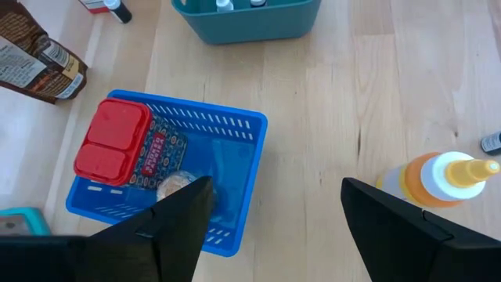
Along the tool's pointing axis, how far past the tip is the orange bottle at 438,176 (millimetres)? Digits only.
31

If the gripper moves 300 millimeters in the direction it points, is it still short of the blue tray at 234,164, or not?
no

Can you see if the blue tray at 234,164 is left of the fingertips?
yes

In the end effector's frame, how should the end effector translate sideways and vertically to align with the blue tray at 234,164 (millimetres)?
29 to the left / 52 down

